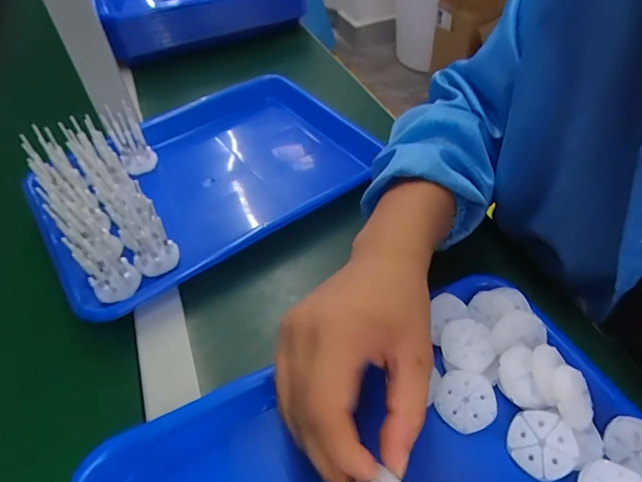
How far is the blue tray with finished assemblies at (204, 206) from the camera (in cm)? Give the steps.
Endpoints: (59, 281), (375, 139)
Physical size ≈ 36.1 cm
Apparent size = √((375 - 59)² + (281 - 139)²) = 346 px
Focal length ≈ 440 px
Depth = focal length · physical size / apparent size = 440 · 36.1 / 346 = 45.9 cm
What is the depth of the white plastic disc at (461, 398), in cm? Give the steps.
Endpoints: (465, 370), (465, 435)
Physical size ≈ 4.3 cm
Apparent size = 435 - 370 = 65 px
Depth = focal length · physical size / apparent size = 440 · 4.3 / 65 = 29.1 cm
